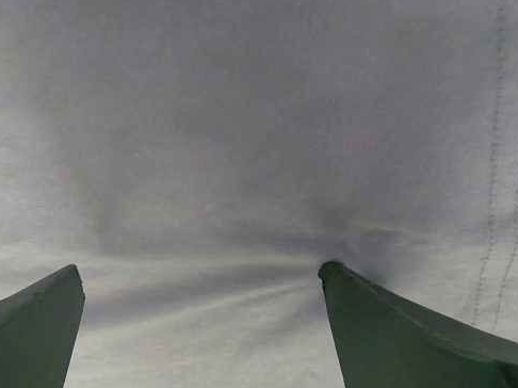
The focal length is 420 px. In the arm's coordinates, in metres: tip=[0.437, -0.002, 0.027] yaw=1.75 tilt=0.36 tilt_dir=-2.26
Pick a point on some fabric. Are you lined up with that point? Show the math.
Fabric: at (193, 132)
Where the gripper would land: (213, 249)
Error right in the image ≈ -0.007 m
Error up in the image ≈ 0.048 m
Image right, in the arm's axes = (cos(yaw), sin(yaw)) = (cos(1.75), sin(1.75)) = (-0.178, 0.984)
Image up, in the arm's axes = (-sin(yaw), cos(yaw)) = (-0.984, -0.178)
Move = error right × image right + error up × image up = -0.007 × (-0.178, 0.984) + 0.048 × (-0.984, -0.178) = (-0.046, -0.015) m
Goal = tip + move = (0.437, -0.002) + (-0.046, -0.015) = (0.391, -0.017) m
Length of the move = √((-0.046)² + (-0.015)²) = 0.048 m
Lined up (within 0.02 m)? 0.048 ≥ 0.02, so no
